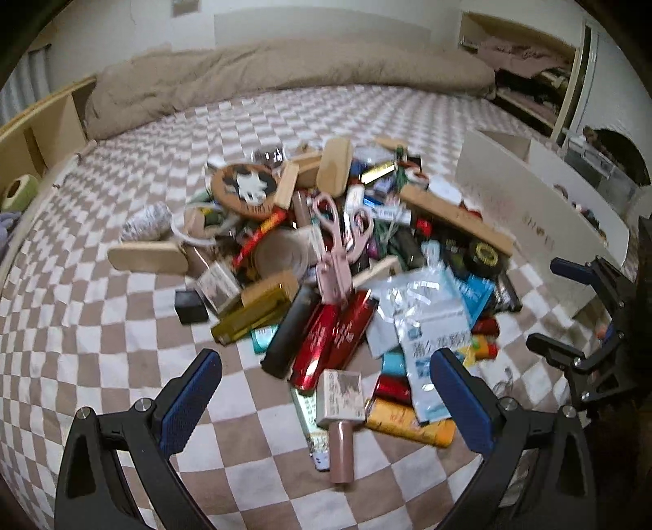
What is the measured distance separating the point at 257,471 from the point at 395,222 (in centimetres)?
28.1

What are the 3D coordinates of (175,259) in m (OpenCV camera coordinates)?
(-0.162, -0.023, 0.238)

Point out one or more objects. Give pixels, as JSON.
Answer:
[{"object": "checkered bed", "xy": [102, 326]}]

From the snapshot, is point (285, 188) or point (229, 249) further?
point (285, 188)

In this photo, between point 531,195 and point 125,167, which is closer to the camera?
point 531,195

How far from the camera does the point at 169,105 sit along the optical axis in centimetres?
58.6

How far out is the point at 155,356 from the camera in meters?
0.187

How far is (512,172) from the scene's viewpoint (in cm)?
25.0

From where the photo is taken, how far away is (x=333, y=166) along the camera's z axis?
0.972ft

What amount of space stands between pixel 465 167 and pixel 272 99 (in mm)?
636

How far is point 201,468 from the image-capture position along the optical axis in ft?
0.434

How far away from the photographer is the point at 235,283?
0.725 feet

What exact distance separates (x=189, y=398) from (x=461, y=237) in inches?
12.21

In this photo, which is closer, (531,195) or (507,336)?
(507,336)

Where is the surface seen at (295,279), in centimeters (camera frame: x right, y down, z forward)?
(-2.6, 0.0, 22.7)

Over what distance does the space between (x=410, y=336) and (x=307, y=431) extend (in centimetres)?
11.2

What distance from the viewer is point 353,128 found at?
19.40 inches

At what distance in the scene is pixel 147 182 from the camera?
0.366 m
